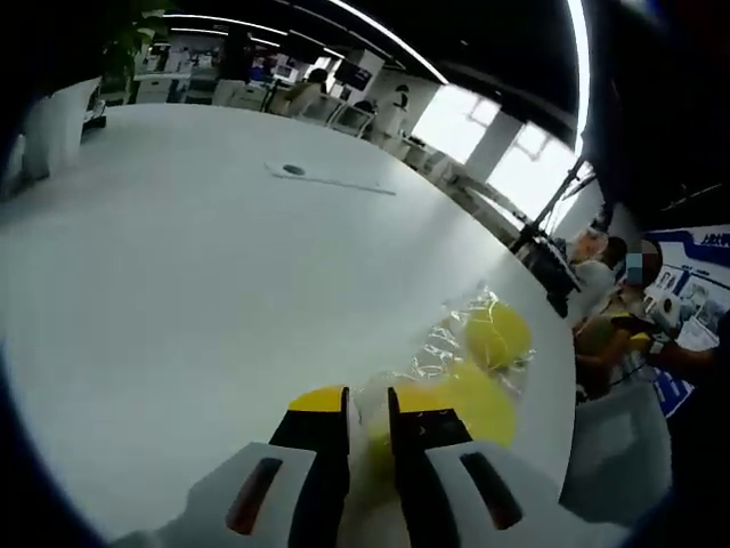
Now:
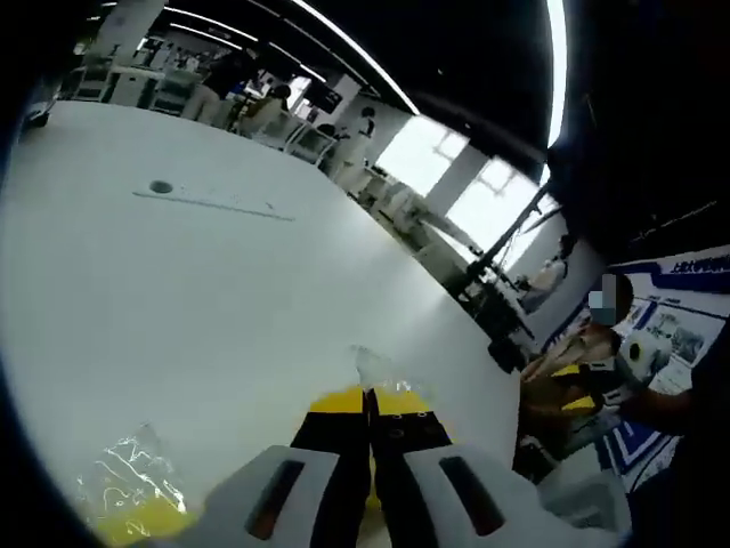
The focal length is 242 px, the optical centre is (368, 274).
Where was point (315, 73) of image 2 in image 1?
[335, 52]
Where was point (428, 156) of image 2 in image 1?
[462, 124]
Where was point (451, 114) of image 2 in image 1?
[480, 82]
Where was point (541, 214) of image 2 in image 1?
[579, 180]
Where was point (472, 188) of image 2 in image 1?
[510, 154]
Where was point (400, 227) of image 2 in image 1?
hidden
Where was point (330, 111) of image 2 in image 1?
[361, 88]
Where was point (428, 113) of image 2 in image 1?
[457, 82]
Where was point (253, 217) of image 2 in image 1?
[372, 193]
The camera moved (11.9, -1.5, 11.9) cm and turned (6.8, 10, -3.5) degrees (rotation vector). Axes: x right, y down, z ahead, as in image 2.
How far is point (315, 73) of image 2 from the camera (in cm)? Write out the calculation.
Match in image 1: (335, 52)
Lens distortion: too large to triangulate
Depth by eye ≈ 481.5 cm
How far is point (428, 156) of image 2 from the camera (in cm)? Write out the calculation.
Match in image 1: (462, 124)
Lens distortion: too large to triangulate
Depth by eye ≈ 479.8 cm
